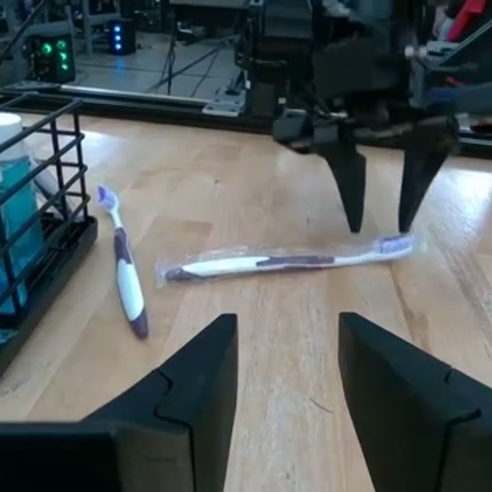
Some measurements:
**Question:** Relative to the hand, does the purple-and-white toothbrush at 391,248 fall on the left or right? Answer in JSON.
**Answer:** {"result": "right"}

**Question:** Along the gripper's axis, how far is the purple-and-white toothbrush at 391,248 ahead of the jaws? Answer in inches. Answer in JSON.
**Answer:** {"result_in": 9.0}

